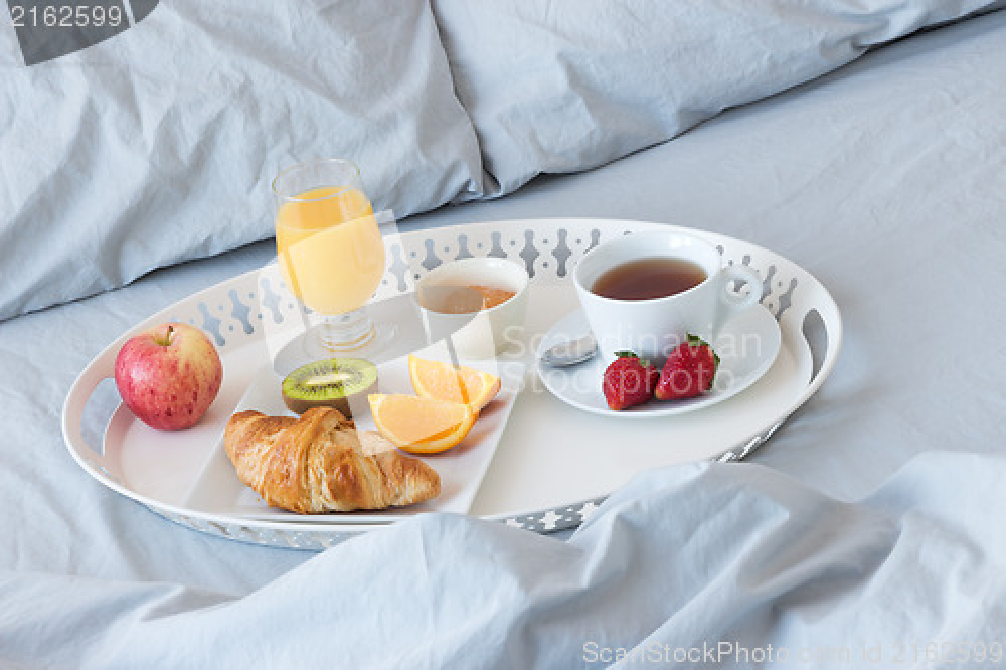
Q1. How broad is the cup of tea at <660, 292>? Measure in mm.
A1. 81 mm.

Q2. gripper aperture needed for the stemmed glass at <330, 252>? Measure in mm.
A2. 70 mm.

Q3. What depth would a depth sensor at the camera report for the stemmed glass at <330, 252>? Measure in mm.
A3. 1232 mm.

